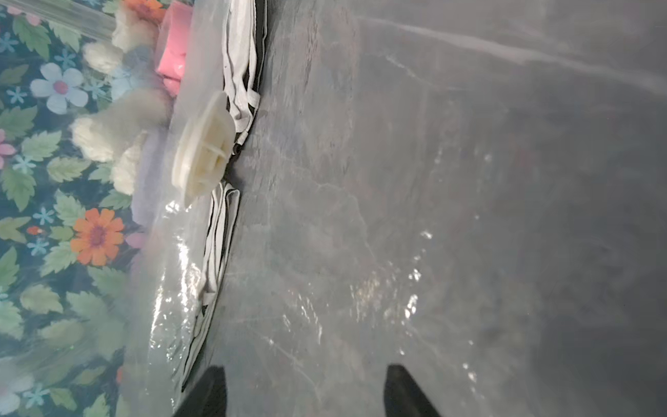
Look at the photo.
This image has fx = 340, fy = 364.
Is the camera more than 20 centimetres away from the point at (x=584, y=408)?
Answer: No
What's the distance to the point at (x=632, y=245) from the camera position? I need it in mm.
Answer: 112
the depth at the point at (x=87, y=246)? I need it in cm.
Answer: 62.8
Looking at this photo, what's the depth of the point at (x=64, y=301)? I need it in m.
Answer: 0.608
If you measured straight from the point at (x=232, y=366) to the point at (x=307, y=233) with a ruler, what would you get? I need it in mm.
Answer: 132
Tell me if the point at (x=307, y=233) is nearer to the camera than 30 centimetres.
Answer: Yes
